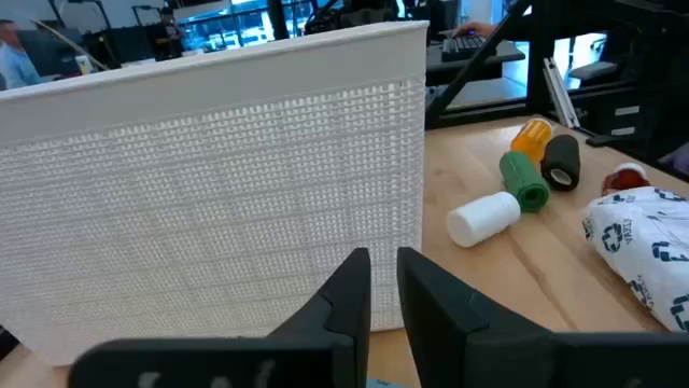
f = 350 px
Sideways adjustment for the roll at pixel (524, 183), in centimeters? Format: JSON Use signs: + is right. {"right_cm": 18.6}
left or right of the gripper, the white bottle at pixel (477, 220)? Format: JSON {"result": "right"}
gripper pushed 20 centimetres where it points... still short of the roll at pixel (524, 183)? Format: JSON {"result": true}
